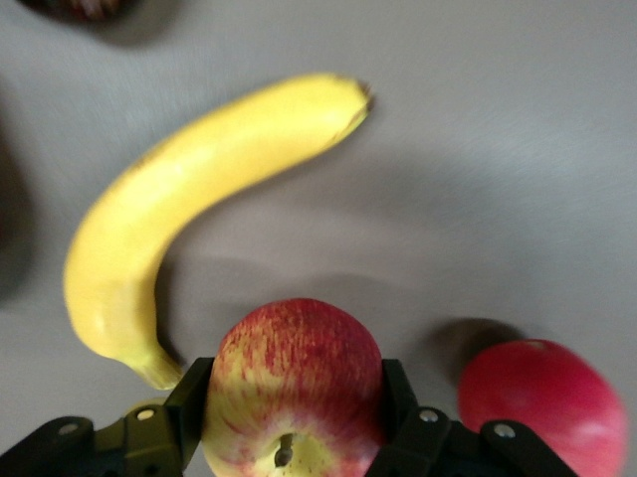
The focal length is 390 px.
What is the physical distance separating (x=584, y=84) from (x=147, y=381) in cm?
28.3

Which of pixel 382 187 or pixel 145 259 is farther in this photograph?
pixel 382 187

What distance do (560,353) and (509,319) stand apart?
39 mm

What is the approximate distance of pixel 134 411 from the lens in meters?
0.112

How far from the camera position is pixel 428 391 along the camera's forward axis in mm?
239

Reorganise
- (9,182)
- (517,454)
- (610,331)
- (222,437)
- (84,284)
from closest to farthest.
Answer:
(517,454), (222,437), (84,284), (9,182), (610,331)

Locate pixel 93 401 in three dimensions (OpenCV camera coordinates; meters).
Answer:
(-0.137, 0.095, 0.229)

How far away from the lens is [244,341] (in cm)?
13.7

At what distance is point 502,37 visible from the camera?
19.1 cm

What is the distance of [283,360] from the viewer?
0.130m

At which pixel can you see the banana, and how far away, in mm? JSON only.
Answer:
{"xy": [190, 199], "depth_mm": 165}

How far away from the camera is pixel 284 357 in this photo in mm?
130

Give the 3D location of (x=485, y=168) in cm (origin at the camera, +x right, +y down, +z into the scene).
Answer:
(8.8, -4.0, 20.7)

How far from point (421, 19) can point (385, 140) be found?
60mm

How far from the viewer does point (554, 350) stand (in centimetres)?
19.7

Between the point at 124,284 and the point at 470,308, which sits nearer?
the point at 124,284

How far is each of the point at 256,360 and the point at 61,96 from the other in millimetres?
162

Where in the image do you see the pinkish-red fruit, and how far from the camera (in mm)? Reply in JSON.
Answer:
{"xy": [542, 402], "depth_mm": 175}

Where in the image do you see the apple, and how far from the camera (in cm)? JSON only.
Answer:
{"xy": [296, 382], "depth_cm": 12.6}

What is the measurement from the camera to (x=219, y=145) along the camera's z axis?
0.522ft
